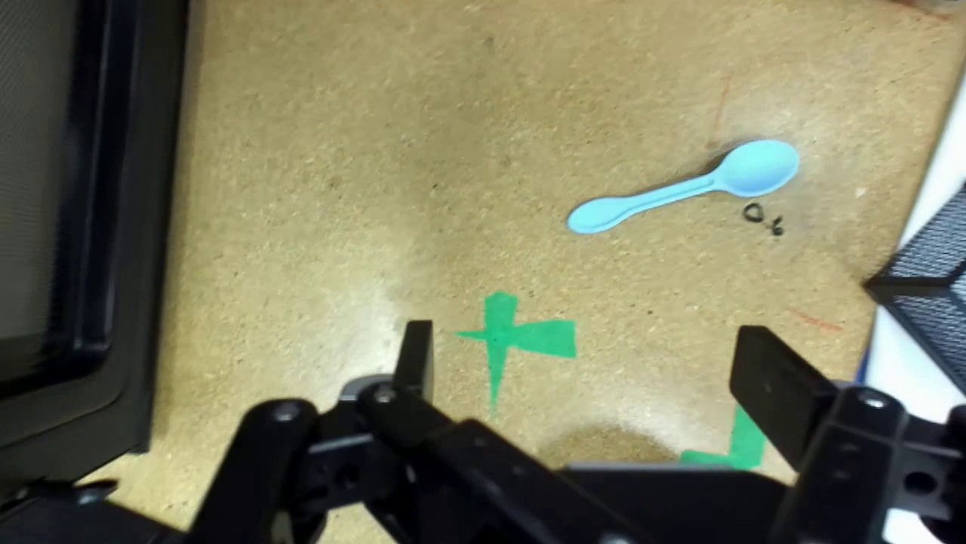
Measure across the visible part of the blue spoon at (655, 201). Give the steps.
Physical span ≈ 14.4 cm
Endpoints: (571, 230), (798, 154)
Apparent span = √((798 - 571)² + (230 - 154)²) = 239 px
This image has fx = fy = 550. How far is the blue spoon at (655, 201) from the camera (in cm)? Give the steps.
Distance from the camera = focal length × physical span / apparent span = 550 × 14.4 / 239 = 33.1 cm
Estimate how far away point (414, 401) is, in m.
0.113
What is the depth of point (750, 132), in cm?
34.4
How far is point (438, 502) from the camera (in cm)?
9.5
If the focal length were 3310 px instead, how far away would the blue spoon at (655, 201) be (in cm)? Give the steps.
Distance from the camera = focal length × physical span / apparent span = 3310 × 14.4 / 239 = 199.4 cm
